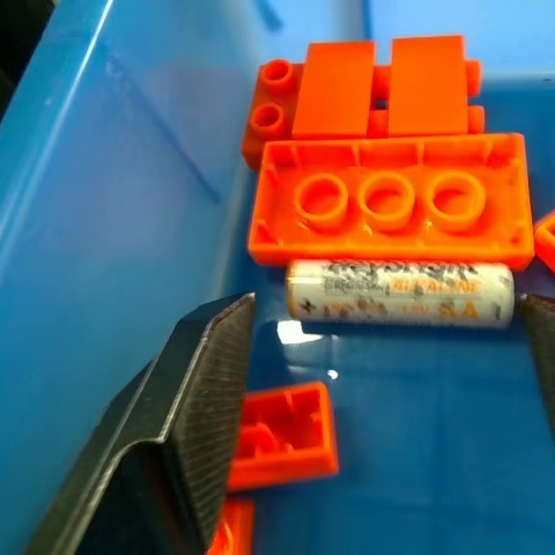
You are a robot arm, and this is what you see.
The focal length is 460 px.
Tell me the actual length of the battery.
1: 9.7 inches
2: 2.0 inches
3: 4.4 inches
2

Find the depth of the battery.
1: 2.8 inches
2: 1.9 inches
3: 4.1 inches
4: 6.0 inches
3

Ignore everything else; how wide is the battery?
0.6 inches

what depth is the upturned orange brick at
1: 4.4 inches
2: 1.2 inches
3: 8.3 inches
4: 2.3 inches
1

